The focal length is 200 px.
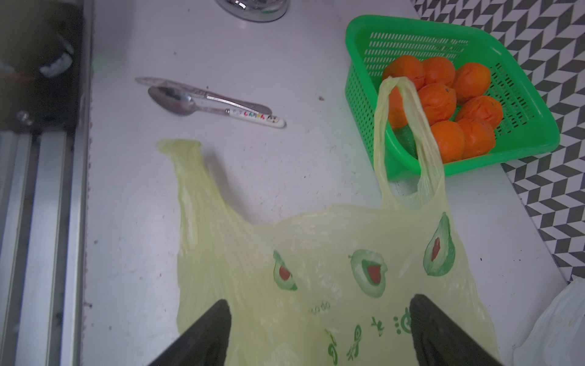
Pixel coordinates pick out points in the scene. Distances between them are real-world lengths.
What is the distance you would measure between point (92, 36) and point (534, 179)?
2.649 ft

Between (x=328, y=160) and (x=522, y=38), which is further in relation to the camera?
(x=522, y=38)

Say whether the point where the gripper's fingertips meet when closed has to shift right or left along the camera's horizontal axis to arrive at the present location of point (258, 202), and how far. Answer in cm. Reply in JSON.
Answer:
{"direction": "left", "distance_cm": 6.7}

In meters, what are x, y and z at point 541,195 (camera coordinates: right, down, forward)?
(0.460, 0.006, 0.399)

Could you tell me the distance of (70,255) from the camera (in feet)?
0.710

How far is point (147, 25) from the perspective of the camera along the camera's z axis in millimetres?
341

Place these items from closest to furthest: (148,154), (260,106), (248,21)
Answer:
(148,154) → (260,106) → (248,21)

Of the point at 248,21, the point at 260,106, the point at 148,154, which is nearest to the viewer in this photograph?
the point at 148,154

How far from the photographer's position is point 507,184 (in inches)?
17.37

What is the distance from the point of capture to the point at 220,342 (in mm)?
86

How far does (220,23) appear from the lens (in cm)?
38.3

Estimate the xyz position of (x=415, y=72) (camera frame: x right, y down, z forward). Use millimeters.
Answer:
(190, -196, 359)

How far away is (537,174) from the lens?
405 millimetres

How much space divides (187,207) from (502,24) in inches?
27.12

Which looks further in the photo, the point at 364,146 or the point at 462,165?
the point at 364,146

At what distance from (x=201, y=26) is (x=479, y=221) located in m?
0.609

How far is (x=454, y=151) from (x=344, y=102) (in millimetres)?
202

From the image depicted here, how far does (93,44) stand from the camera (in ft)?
0.990

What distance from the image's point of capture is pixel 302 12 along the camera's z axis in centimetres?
45.9

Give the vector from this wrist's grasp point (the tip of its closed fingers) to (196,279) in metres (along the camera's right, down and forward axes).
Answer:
(-0.121, 0.039, 0.128)

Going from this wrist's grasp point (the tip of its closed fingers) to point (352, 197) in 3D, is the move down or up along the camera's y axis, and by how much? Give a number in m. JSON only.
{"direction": "up", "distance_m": 0.041}

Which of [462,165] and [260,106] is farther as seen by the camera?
[260,106]

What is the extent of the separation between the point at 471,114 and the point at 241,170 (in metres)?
0.417

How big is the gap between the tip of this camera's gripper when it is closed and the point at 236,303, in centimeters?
15.1

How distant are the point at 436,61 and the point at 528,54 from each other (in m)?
0.198

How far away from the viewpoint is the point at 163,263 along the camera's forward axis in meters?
0.234

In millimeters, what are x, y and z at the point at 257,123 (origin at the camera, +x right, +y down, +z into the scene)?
(-78, -102, 326)
